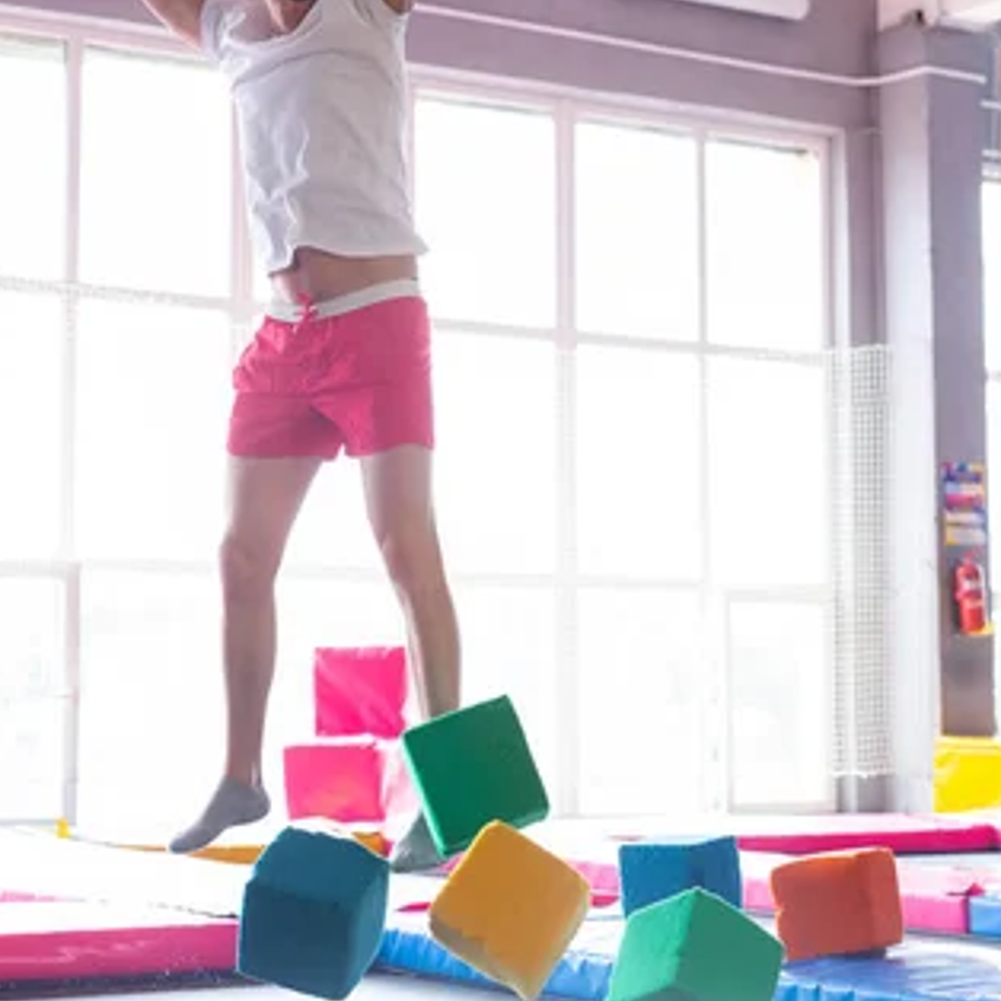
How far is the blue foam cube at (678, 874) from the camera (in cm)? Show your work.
Opposite edges: (619, 880), (741, 871)
True size ≈ 19.2 cm
Size in pixels = √((741 − 619)² + (880 − 871)²) = 122 px
Focal length ≈ 2250 px
Depth = focal length × true size / size in pixels = 2250 × 19.2 / 122 = 354.1 cm
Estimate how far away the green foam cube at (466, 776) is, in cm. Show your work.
Opposite edges: (474, 703), (520, 829)
True size ≈ 17.1 cm
Size in pixels = √((520 − 474)² + (829 − 703)²) = 134 px
Depth = focal length × true size / size in pixels = 2250 × 17.1 / 134 = 287.1 cm
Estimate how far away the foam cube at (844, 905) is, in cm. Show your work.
Opposite edges: (773, 904), (901, 904)
True size ≈ 22.1 cm
Size in pixels = 901 − 773 = 128 px
Depth = focal length × true size / size in pixels = 2250 × 22.1 / 128 = 388.5 cm
